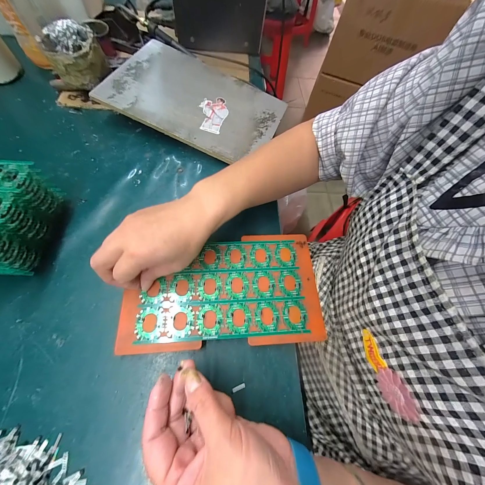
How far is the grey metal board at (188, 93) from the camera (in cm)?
39.7
